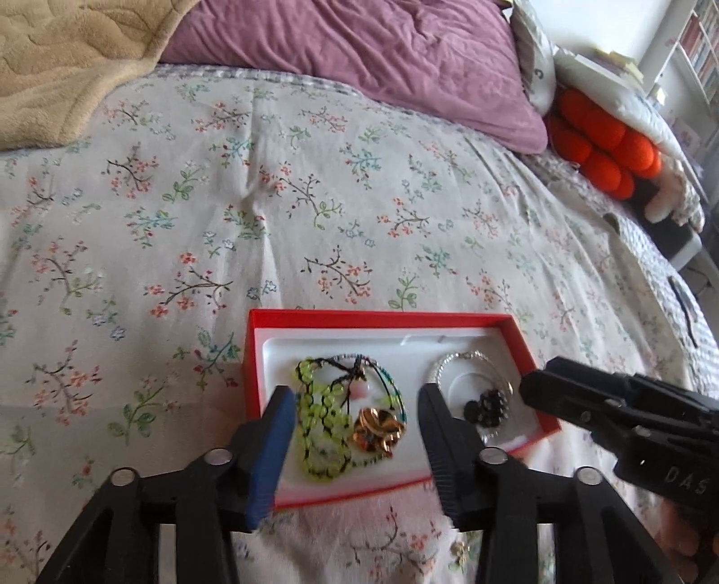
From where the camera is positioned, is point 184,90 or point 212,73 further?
point 212,73

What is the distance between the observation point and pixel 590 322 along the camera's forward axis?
0.342 metres

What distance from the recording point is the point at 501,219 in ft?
1.247

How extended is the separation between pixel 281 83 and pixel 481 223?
317 millimetres

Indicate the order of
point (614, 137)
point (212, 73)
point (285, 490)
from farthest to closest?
point (614, 137) > point (212, 73) > point (285, 490)

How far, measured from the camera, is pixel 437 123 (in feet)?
1.553

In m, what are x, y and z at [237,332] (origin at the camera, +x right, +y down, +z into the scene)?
(-0.076, 0.020, 0.196)

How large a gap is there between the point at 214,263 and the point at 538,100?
802mm

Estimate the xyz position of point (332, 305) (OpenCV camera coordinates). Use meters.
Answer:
(-0.019, 0.003, 0.234)

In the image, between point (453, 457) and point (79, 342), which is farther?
point (79, 342)

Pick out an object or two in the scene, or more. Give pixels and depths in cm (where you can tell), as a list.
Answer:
- green bead bracelet (321, 417)
- red box (382, 319): 18.1 cm

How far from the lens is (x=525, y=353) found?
0.203m

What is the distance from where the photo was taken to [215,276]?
8.20 inches

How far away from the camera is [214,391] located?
16.7cm

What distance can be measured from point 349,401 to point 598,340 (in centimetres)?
34.8

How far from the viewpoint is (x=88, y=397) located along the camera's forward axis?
5.17 inches

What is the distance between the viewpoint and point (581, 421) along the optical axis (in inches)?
4.54

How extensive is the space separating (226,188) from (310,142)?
9.8 cm
